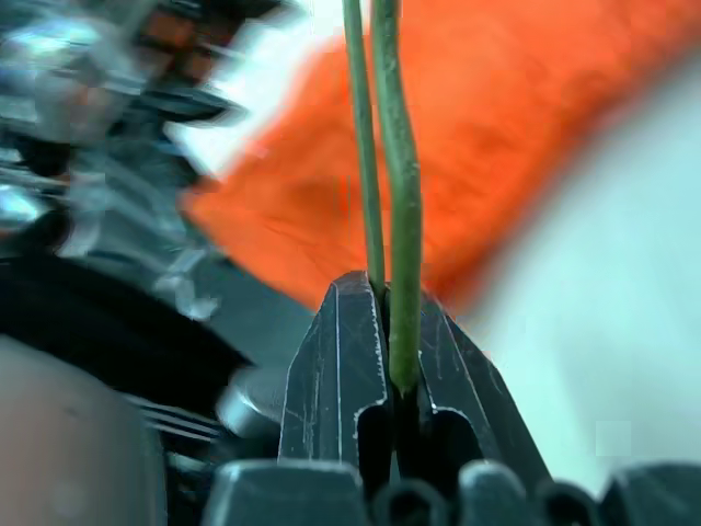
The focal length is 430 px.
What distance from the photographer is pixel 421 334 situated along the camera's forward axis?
0.068 meters

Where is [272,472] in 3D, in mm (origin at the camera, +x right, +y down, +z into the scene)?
(-8, 23, 47)

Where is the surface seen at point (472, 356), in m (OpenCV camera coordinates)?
(0.019, 0.014, 0.066)

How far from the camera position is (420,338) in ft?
0.220

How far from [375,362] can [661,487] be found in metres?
0.035

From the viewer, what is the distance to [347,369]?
0.061 meters

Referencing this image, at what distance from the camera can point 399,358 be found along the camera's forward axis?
0.204 ft

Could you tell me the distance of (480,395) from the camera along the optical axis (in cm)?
6.0

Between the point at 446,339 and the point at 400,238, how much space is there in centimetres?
1.9

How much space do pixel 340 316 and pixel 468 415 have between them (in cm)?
2.5

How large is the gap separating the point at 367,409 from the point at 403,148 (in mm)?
35

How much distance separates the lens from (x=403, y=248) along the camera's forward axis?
0.060 metres

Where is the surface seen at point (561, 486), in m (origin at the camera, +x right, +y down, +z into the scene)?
(0.026, 0.027, 0.052)

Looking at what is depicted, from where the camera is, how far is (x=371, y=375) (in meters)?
0.060

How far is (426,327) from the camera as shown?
0.227 feet

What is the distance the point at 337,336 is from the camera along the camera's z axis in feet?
0.219

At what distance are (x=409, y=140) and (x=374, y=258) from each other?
30 mm
